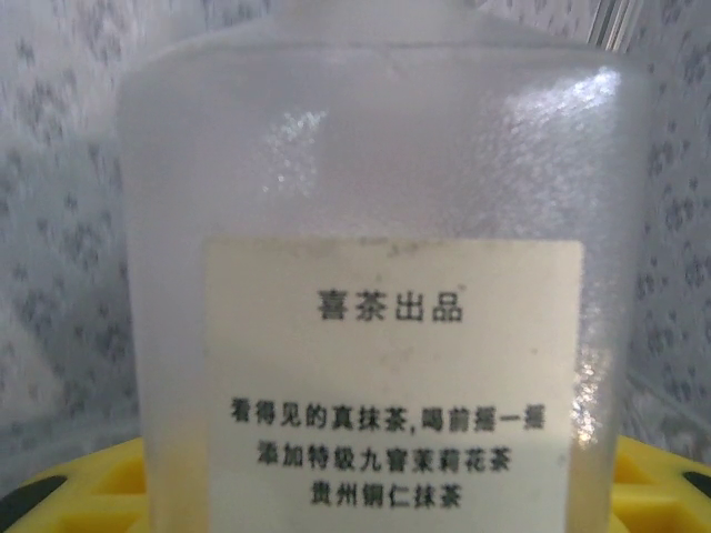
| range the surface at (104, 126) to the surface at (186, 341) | 0.424 m |
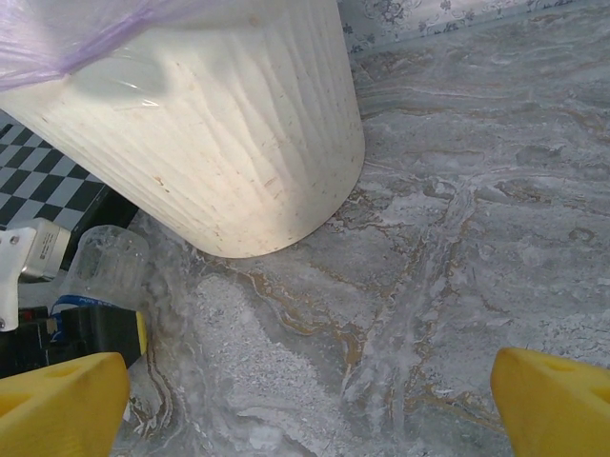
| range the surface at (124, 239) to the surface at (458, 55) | 0.394 m |
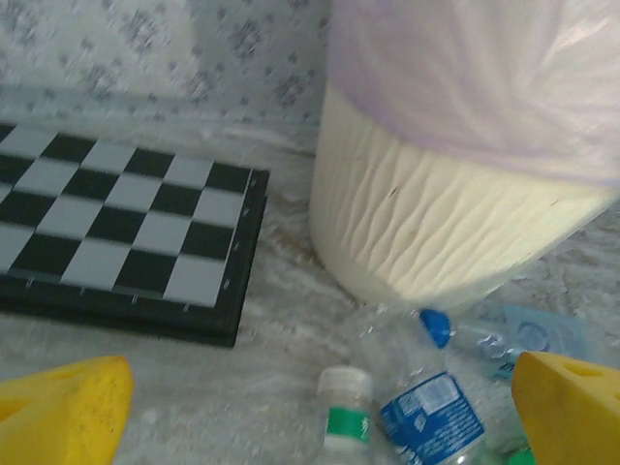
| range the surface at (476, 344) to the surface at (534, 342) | 0.045 m |
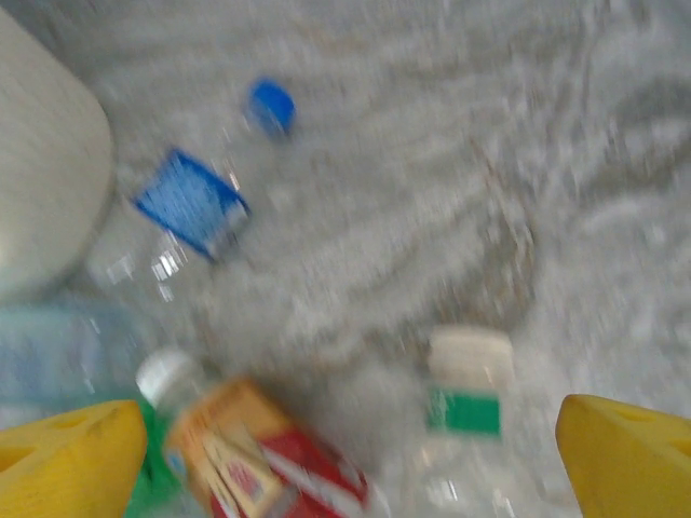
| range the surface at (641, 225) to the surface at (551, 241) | 0.049 m |
